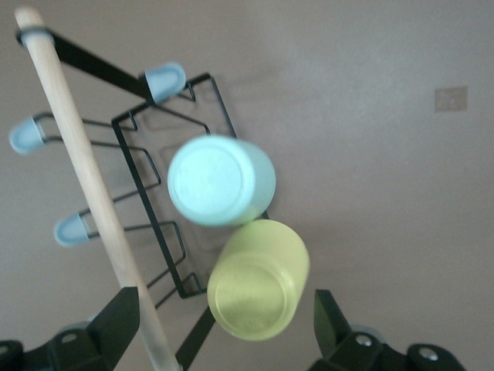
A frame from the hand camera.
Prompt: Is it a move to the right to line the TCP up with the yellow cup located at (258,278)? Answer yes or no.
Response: Yes.

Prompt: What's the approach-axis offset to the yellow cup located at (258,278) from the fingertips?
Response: 1.0 cm.

